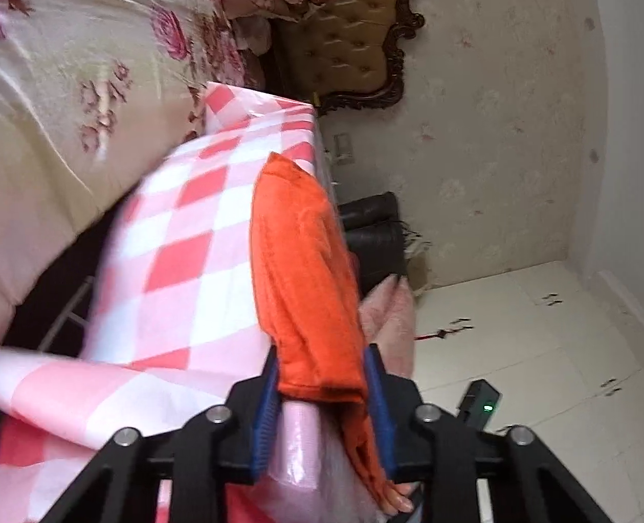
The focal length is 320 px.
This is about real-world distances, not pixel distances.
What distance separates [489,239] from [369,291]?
3.382 ft

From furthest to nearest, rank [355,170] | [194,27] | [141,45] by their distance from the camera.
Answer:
[355,170], [194,27], [141,45]

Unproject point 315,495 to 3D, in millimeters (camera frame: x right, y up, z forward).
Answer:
(-2, -70, 77)

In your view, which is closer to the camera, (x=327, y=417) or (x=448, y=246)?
(x=327, y=417)

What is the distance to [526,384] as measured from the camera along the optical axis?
4.381 ft

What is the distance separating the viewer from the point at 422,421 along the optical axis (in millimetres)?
72

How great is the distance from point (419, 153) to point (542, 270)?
4.521ft

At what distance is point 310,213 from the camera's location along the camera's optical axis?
19.1cm

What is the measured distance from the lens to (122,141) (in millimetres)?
293

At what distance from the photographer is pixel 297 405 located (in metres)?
0.101

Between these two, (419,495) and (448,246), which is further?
(448,246)

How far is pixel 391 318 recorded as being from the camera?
1.382 metres

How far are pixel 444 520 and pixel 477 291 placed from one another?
2.249m

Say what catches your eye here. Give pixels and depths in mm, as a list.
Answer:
- pants (307, 273): 147 mm

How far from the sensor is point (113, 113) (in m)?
0.272

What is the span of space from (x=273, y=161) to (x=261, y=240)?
0.090 m

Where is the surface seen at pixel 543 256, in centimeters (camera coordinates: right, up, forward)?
(172.7, 6.1, 202.5)

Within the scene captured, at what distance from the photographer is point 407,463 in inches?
2.44
